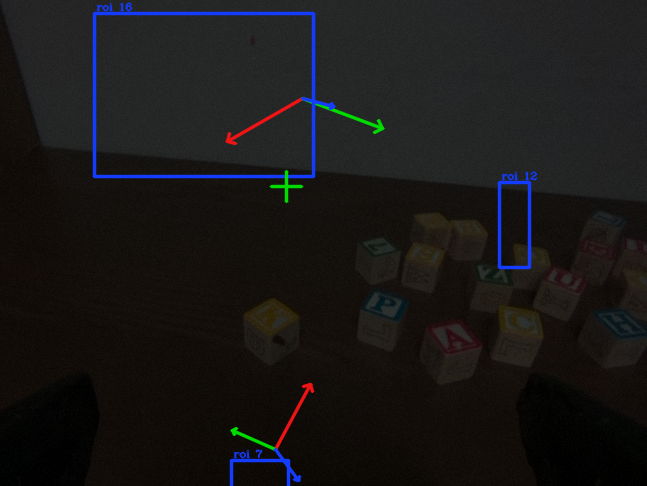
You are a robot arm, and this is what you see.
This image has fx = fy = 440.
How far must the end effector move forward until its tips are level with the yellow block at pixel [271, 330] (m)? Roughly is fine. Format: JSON {"value_m": 0.17}
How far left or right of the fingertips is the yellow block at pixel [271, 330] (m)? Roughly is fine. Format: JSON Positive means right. {"right_m": -0.02}
